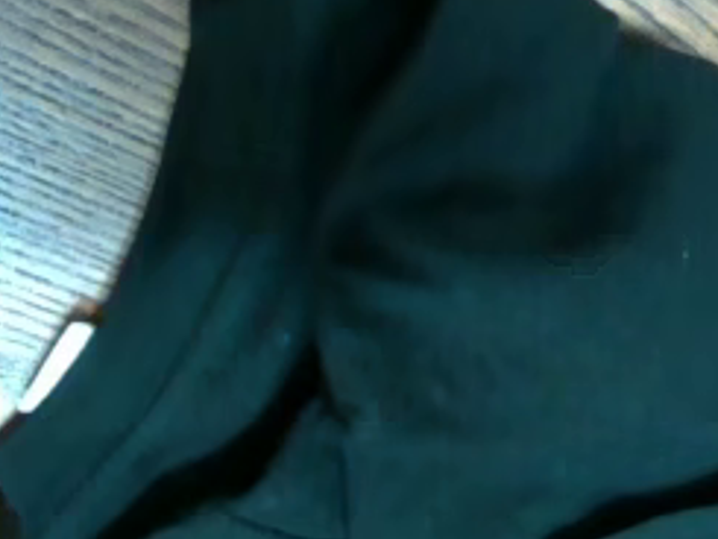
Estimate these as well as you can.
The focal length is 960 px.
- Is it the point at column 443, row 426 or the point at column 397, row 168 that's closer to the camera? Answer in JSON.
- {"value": "point at column 397, row 168"}
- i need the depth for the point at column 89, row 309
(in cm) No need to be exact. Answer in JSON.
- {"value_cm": 20}
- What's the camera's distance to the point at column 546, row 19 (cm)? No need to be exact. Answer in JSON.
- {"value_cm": 18}
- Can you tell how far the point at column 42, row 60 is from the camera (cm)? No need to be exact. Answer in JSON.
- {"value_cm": 18}
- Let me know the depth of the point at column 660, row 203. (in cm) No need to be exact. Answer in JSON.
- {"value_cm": 20}
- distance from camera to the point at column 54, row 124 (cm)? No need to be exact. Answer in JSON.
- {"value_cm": 18}
